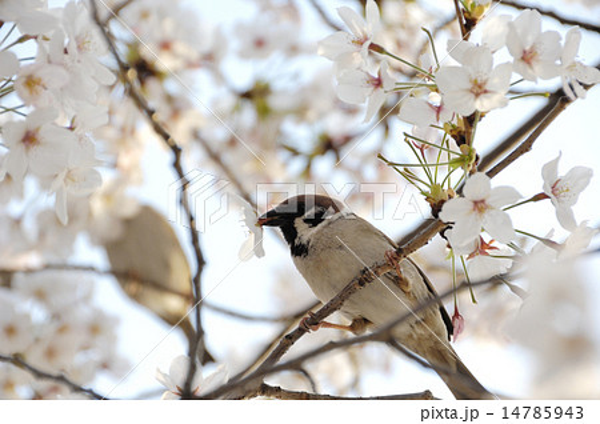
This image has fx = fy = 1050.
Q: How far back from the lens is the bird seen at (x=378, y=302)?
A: 53.3 cm.
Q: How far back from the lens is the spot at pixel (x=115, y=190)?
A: 70.3 cm.
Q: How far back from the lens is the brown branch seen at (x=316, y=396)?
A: 45.7 cm.
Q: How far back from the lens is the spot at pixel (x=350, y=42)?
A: 42.0 cm.
